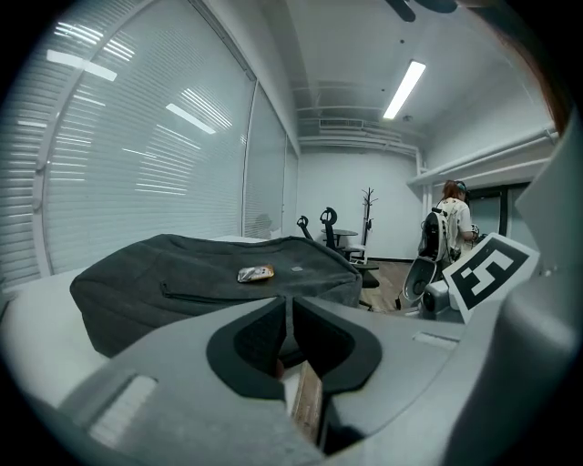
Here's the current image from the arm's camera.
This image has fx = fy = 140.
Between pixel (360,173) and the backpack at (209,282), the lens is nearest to the backpack at (209,282).
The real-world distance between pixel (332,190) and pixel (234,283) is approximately 3.21 metres.
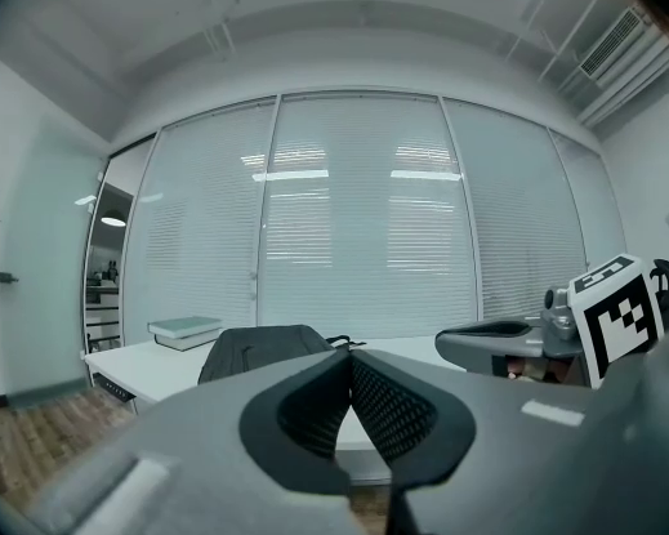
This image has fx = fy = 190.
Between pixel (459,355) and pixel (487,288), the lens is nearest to pixel (459,355).
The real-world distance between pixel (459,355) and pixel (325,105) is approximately 1.46 metres.
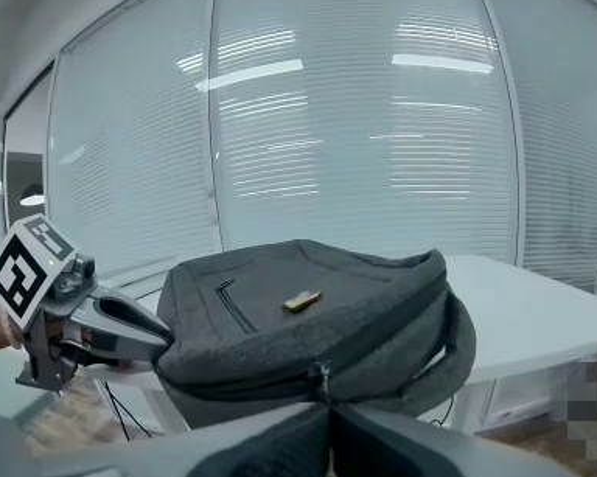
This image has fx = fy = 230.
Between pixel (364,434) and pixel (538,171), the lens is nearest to pixel (364,434).
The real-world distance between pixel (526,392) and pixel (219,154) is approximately 1.77 metres.
